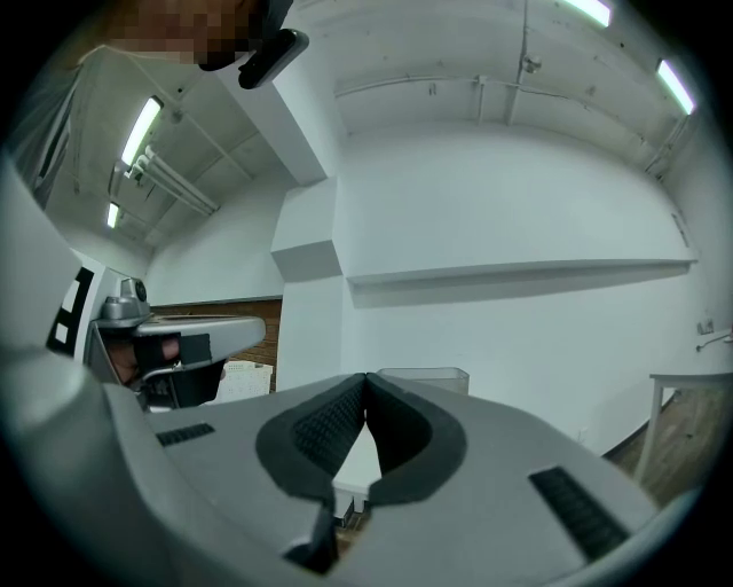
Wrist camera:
Q1. Which one's nearer, pixel (252, 402) or pixel (299, 347)?
A1. pixel (252, 402)

Q2. the depth at pixel (308, 278)?
A2. approximately 95.5 centimetres

Q3. Checking: how far is pixel (496, 171) from pixel (477, 297)?
A3. approximately 91.3 centimetres

Q4. quick q: pixel (496, 171) under 190 centimetres from the cam? True or false?
A4. true

